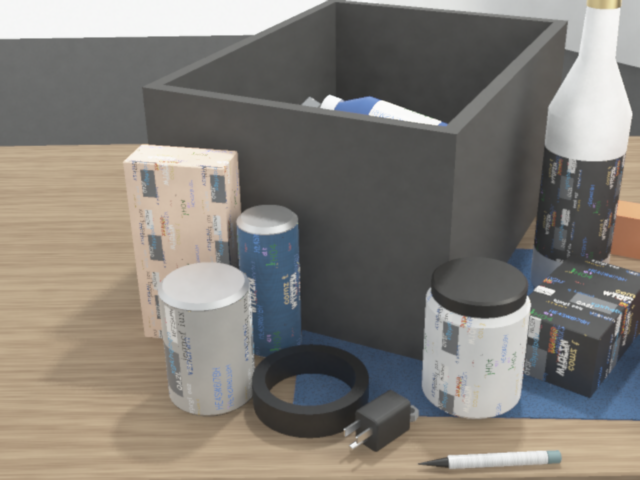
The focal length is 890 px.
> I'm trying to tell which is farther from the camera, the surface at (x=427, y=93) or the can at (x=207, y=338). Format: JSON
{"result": "surface at (x=427, y=93)"}
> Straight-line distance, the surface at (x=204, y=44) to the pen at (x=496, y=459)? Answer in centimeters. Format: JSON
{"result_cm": 465.6}
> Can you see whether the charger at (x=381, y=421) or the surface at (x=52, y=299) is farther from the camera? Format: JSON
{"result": "surface at (x=52, y=299)"}
